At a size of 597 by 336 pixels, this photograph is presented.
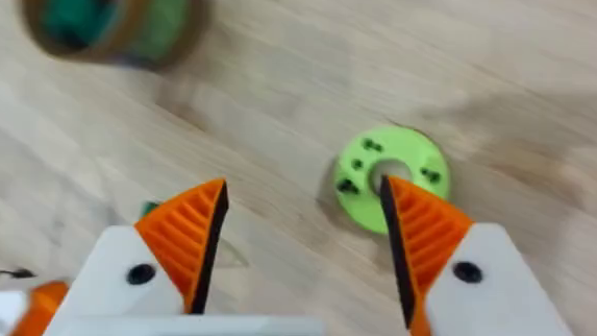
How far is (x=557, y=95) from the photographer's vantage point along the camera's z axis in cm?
28.0

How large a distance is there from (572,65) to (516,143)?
65 mm

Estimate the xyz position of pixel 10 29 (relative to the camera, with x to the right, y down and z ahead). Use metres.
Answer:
(-0.376, -0.181, 0.492)

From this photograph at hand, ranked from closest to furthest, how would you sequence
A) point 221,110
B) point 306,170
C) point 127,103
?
point 306,170 < point 221,110 < point 127,103

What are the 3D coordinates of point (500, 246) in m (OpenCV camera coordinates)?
(0.058, 0.023, 0.109)

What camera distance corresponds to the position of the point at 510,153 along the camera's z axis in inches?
11.55

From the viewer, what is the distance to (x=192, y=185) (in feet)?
1.314

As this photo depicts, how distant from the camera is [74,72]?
0.455 metres

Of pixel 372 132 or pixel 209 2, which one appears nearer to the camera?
pixel 372 132

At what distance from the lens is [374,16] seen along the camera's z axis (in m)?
0.325

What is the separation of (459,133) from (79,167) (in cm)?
42.5

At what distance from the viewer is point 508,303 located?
0.301ft

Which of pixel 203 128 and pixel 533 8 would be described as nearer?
pixel 533 8

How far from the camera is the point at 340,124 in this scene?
0.340 metres

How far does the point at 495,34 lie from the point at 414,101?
76mm

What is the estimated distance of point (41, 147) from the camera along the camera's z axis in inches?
19.03

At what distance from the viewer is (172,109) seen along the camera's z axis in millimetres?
406

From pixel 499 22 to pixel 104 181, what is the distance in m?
0.430

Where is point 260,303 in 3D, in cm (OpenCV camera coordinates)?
(-3.7, 13.5, 37.8)

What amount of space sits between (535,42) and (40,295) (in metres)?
0.382

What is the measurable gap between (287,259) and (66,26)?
0.296 metres

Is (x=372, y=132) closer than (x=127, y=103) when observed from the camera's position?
Yes

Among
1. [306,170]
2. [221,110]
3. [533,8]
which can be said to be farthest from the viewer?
[221,110]
